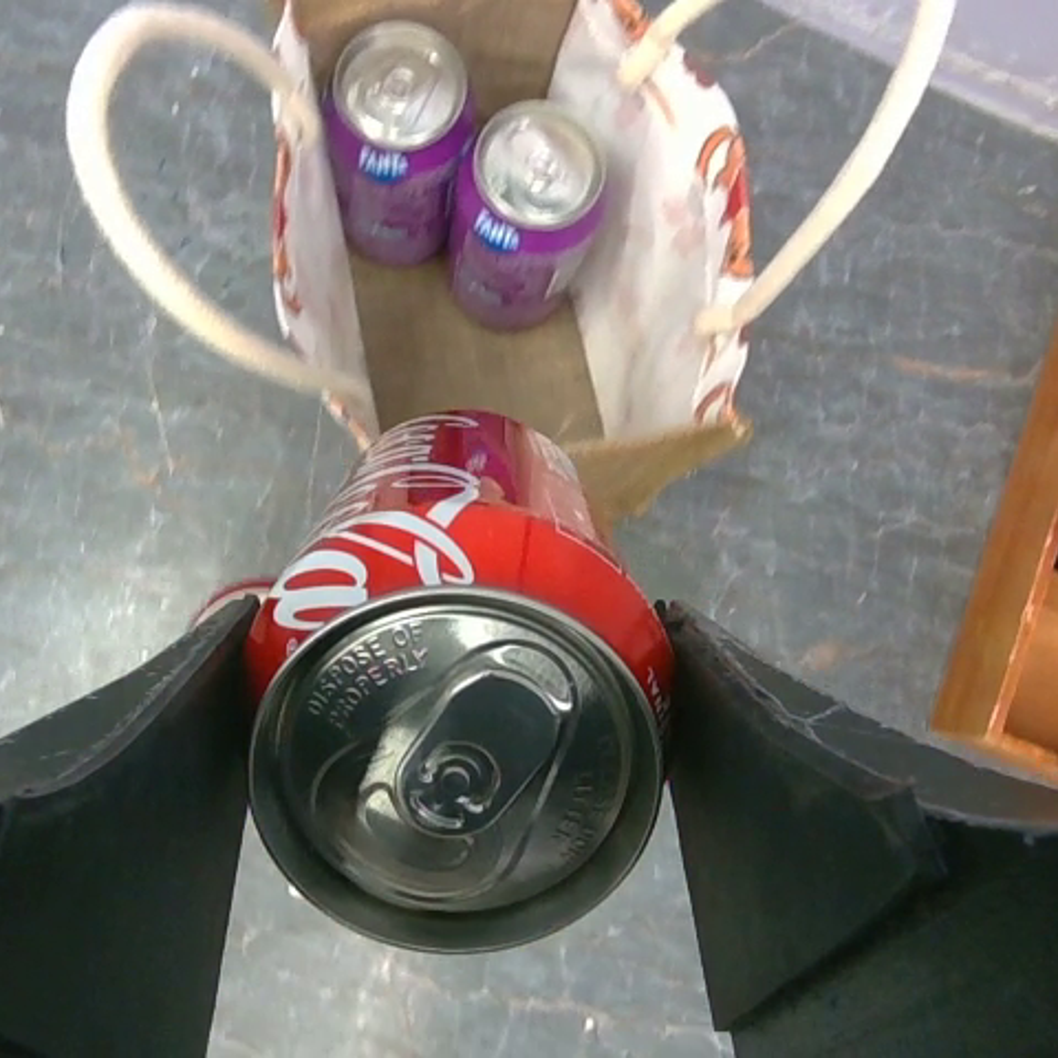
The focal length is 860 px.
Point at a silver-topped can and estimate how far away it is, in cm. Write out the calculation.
Pixel: (400, 120)
Edges: (328, 151), (475, 133)
Size in the image = sqrt((475 - 328)^2 + (151 - 133)^2) = 148 px
Real size: about 6.2 cm
Depth = focal length * real size / size in the image = 860 * 6.2 / 148 = 36.0 cm
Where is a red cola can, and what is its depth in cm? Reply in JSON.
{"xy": [459, 660], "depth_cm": 10.6}
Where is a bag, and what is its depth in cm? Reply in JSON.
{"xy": [631, 375], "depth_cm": 41.7}
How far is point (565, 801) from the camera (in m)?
0.112
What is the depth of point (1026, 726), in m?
0.448
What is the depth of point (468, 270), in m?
0.399
